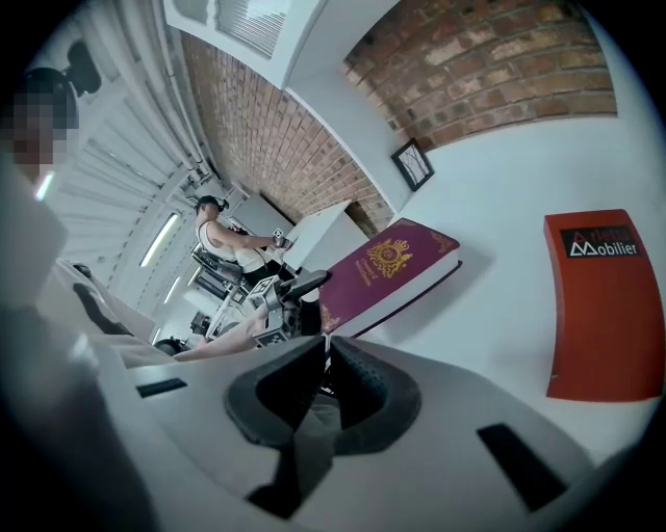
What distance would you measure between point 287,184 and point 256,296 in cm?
146.9

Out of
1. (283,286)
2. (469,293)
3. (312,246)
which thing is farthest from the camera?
(312,246)

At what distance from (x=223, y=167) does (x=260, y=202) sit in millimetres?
1090

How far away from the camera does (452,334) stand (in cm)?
19.2

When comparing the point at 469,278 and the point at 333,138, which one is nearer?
the point at 469,278

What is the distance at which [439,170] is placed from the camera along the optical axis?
45.6cm

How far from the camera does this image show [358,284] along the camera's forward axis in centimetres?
25.1

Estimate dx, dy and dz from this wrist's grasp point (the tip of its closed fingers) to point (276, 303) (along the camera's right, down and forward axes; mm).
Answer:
(-98, 26, 180)

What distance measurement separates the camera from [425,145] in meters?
0.478

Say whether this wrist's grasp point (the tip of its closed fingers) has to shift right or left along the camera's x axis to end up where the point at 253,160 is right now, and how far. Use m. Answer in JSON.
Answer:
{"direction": "left", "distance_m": 0.819}

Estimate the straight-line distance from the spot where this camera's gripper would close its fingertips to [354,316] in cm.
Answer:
11.3

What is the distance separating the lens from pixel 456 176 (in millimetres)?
382

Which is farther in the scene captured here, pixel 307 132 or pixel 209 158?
pixel 209 158

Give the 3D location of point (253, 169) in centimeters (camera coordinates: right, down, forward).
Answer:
(-92.3, -110.7, 160.2)

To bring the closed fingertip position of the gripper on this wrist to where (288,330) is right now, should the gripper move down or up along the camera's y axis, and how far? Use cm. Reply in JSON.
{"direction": "down", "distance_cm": 7.1}

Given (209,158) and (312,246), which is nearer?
(312,246)

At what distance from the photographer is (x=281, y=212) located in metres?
2.368

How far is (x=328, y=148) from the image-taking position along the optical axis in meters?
0.784

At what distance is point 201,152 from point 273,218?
146.2 cm

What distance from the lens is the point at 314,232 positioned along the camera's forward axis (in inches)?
46.15

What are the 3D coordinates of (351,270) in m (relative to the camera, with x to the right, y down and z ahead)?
(0.037, 0.015, 0.287)

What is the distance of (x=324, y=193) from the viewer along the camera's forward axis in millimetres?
1238

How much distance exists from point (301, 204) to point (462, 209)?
162.2 cm

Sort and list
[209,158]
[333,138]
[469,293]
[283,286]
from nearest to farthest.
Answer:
[469,293] < [283,286] < [333,138] < [209,158]

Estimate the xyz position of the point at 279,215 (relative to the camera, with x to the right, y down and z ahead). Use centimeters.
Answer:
(-79.5, -72.8, 230.4)

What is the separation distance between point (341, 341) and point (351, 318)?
12.0 cm

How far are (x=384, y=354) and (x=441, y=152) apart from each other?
24.74 inches
